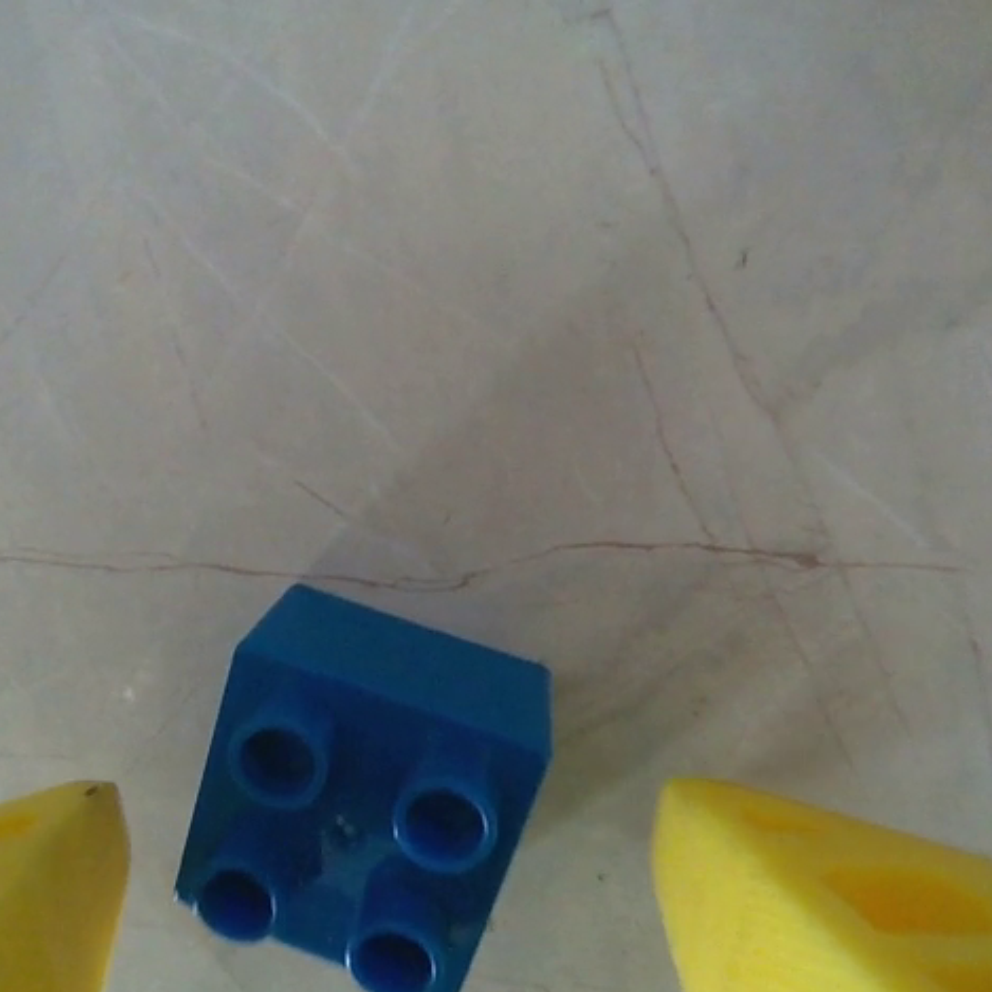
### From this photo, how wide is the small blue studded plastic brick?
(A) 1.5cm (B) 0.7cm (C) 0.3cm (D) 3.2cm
(D)

